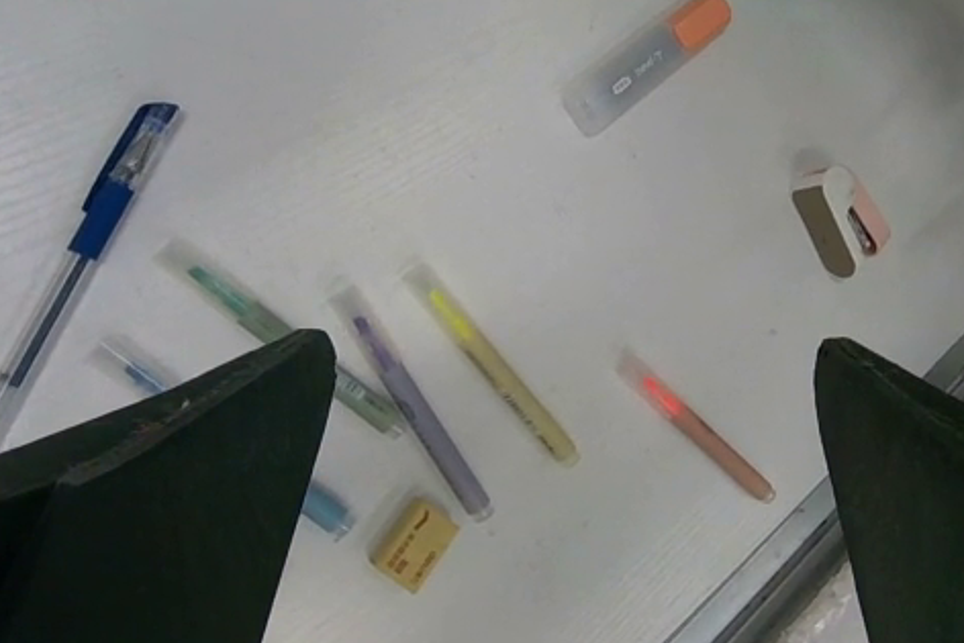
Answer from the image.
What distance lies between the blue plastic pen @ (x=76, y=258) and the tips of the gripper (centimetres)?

23.0 cm

